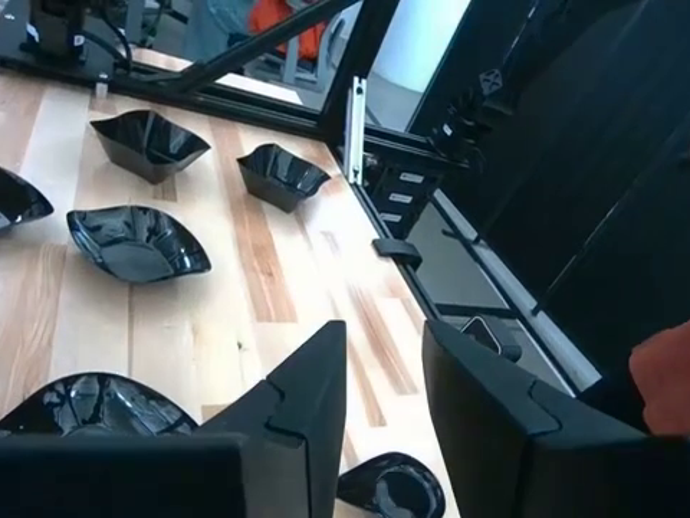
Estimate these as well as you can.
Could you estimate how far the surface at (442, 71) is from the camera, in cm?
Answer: 301.3 centimeters
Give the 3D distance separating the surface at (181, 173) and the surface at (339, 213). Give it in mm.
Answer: 185 millimeters
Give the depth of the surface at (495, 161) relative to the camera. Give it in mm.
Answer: 2543 millimeters
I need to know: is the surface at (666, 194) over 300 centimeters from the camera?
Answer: no
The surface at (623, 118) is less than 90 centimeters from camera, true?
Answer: no
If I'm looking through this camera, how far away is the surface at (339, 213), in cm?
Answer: 56.5 centimeters
